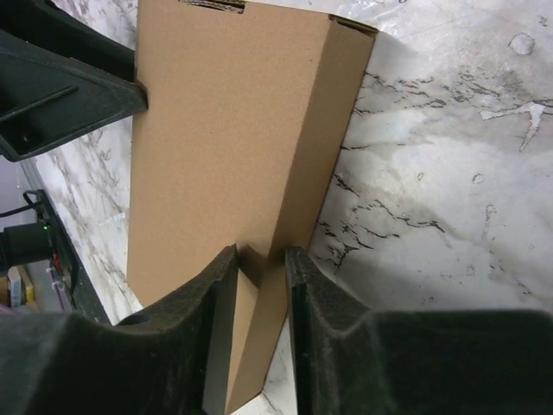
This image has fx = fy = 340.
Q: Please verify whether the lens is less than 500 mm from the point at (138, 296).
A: yes
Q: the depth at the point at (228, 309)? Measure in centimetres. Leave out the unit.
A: 11.4
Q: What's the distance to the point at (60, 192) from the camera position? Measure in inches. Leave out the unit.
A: 19.8
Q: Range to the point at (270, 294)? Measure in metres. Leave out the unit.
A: 0.156
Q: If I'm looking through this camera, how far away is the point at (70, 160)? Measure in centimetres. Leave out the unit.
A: 43.5
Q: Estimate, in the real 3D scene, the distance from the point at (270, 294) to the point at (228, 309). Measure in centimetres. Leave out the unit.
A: 4.4
